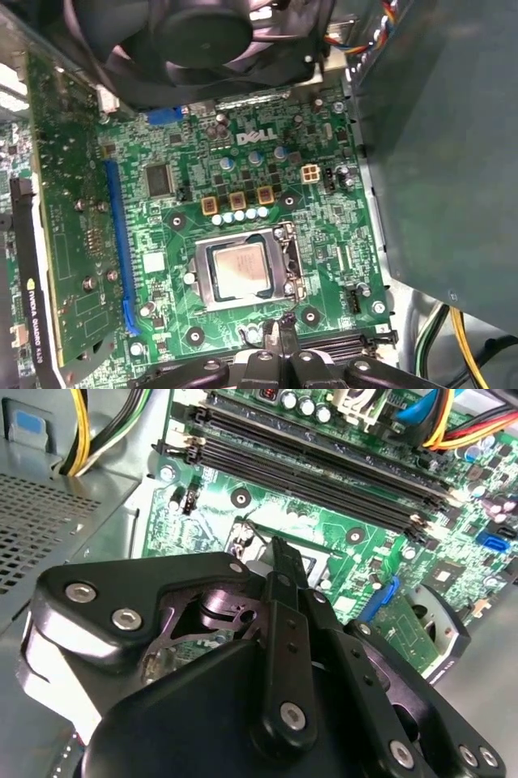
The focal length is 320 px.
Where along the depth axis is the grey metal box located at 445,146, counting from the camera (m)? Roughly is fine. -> 0.12
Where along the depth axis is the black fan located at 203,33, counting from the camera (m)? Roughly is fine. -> 0.11
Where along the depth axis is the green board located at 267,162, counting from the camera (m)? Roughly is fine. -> 0.21
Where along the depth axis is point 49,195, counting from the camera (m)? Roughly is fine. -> 0.15
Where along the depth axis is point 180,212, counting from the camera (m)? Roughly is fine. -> 0.21
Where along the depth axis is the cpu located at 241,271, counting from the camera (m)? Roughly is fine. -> 0.20
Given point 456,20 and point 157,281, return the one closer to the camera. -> point 456,20
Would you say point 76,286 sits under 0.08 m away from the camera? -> no
